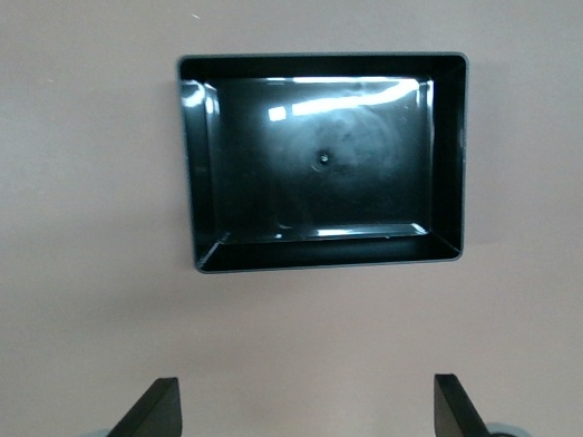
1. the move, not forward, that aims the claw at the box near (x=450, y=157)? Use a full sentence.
The horizontal and vertical correction to target the box near (x=450, y=157) is 160 mm to the right and 102 mm up.
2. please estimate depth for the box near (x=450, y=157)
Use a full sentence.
The box near (x=450, y=157) is at a depth of 546 mm.
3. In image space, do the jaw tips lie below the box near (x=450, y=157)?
Yes.
